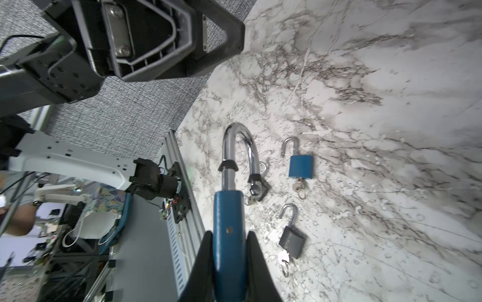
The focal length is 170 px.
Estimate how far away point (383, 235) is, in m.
0.191
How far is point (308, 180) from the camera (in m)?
0.269
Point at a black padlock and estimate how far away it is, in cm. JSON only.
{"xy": [292, 241], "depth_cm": 24.4}
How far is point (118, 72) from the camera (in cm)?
12.8
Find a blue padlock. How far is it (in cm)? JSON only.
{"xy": [300, 161], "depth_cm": 27.4}
